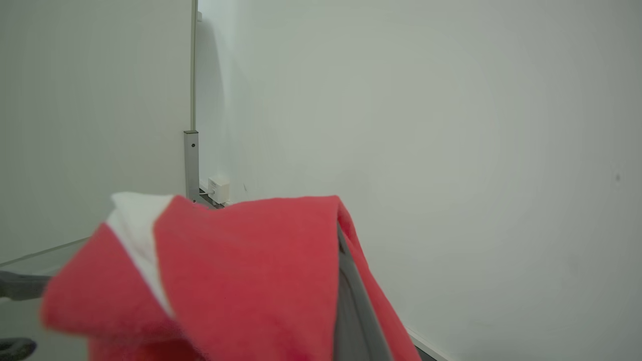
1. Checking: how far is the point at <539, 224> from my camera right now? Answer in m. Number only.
0.376
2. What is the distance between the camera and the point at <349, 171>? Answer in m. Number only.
0.559
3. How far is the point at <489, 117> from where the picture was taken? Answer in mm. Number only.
383
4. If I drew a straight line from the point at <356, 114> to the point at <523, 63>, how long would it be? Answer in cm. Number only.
28.4
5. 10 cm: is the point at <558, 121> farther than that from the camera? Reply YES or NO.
YES
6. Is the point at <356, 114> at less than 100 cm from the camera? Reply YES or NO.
YES
